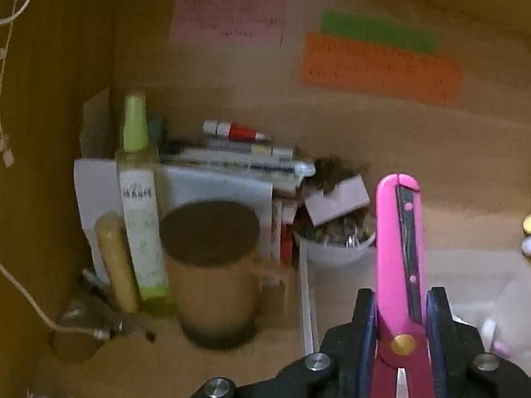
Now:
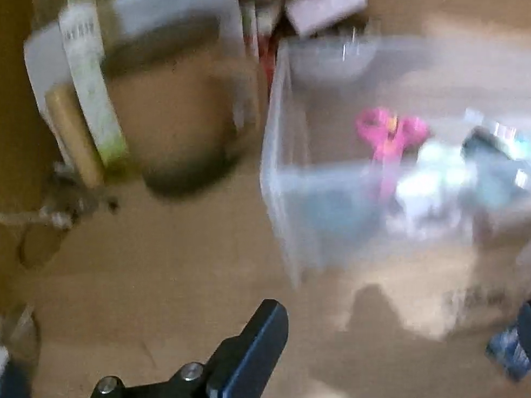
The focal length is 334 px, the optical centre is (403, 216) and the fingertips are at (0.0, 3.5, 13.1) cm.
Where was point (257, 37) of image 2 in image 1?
[281, 223]
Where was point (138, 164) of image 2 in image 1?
[179, 313]
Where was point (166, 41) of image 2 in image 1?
[217, 236]
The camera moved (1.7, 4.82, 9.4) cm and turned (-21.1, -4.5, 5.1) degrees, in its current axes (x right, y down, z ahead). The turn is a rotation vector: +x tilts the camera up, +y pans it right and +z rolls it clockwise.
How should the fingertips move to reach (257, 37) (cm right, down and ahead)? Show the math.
In image 1: (281, 223)
Lens distortion: too large to triangulate
Estimated depth ≈ 23.3 cm
Right of the camera ≈ -12.3 cm
Down from the camera ≈ -15.2 cm
Offset = (right, down, depth) − fingertips = (-12.3, -15.2, 23.3) − (0.0, 3.5, 13.1) = (-12.3, -18.7, 10.2) cm
If I closed now, would that point be between the fingertips? no
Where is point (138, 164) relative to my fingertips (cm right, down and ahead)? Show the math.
In image 1: (179, 313)
Lens distortion: too large to triangulate
Estimated depth ≈ 18.1 cm
Right of the camera ≈ -19.0 cm
Down from the camera ≈ -3.7 cm
Offset = (right, down, depth) − fingertips = (-19.0, -3.7, 18.1) − (0.0, 3.5, 13.1) = (-19.0, -7.2, 5.0) cm
If I closed now, would that point be between the fingertips? no
